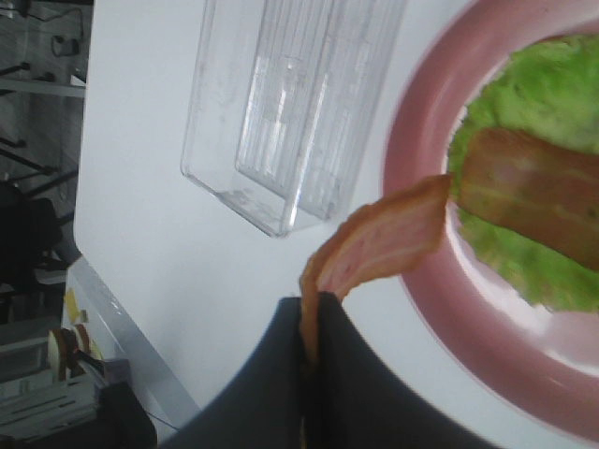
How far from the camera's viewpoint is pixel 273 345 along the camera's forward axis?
9.1 centimetres

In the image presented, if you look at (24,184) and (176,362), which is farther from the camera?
(24,184)

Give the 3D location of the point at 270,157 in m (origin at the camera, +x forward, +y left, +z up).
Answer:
(0.389, 0.025, 0.042)

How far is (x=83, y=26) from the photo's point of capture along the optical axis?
283.9 centimetres

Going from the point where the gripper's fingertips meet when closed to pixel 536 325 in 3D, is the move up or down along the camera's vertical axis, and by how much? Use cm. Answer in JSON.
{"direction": "down", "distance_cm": 2.8}

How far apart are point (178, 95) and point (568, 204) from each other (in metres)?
0.399

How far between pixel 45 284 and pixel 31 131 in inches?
52.57

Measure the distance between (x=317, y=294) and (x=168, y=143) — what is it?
0.437 metres

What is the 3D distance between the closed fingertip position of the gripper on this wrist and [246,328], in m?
0.320

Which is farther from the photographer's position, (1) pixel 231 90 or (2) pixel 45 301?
(2) pixel 45 301

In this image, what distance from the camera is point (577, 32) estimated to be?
8.66 inches

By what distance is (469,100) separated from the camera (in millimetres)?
256

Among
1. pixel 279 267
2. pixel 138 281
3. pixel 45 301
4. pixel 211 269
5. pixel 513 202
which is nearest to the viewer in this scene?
pixel 513 202

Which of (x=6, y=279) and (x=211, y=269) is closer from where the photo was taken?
(x=211, y=269)

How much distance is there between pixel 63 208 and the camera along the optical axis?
331.3 cm

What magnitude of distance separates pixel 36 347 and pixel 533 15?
1874mm

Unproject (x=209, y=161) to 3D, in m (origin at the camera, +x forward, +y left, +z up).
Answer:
(0.425, 0.082, 0.042)

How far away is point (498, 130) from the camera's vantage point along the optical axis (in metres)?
0.225

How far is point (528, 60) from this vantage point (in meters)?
0.214

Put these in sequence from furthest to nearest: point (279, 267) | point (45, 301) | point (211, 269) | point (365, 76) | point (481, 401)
point (45, 301), point (211, 269), point (279, 267), point (365, 76), point (481, 401)

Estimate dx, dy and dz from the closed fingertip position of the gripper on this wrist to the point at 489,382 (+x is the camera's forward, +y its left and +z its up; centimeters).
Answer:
(11.2, -9.3, -5.5)

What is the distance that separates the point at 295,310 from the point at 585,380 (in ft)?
0.605

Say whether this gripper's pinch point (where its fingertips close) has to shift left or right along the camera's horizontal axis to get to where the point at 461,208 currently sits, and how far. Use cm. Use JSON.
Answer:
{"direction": "right", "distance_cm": 8.3}

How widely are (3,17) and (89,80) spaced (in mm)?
4081

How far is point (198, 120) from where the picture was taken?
0.402 metres

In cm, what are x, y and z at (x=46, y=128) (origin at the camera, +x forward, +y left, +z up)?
(353.2, 189.6, 59.3)

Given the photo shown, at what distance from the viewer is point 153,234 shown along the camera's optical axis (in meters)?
0.551
